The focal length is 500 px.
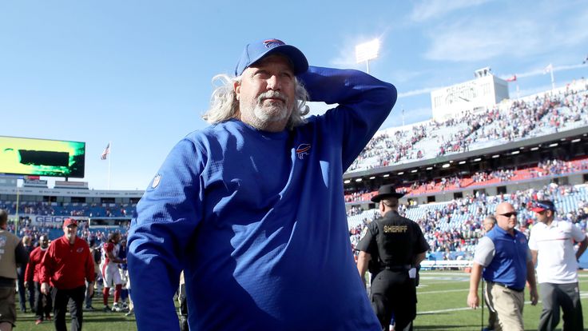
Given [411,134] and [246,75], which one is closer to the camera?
[246,75]

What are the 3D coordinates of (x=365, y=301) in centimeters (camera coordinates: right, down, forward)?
(29, 54, 197)

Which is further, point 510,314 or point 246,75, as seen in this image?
point 510,314

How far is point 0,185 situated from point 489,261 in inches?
3148

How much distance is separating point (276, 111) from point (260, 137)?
0.43ft

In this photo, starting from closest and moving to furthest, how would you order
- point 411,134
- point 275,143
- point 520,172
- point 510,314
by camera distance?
point 275,143 < point 510,314 < point 520,172 < point 411,134

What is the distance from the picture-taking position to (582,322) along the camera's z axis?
23.0 feet

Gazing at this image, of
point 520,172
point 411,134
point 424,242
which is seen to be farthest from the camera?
point 411,134

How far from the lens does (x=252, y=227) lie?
5.90 feet

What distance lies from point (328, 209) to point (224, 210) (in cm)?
41

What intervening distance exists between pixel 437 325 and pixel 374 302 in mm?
3282

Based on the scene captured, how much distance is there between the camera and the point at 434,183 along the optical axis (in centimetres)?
5047

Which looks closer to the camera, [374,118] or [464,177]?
[374,118]

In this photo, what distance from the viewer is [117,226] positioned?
6975cm

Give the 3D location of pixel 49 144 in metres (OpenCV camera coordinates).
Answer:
(-25.54, -2.21, 51.66)

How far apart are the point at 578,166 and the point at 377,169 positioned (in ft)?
64.7

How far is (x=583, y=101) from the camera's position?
1790 inches

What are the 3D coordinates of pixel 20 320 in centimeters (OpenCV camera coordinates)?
(-640, 362, 1159)

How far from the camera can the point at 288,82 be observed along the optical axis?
2.18m

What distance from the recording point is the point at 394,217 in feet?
22.8

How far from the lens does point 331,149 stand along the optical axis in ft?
7.02

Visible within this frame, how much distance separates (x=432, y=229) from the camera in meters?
40.7

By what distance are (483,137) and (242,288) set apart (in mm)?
52507
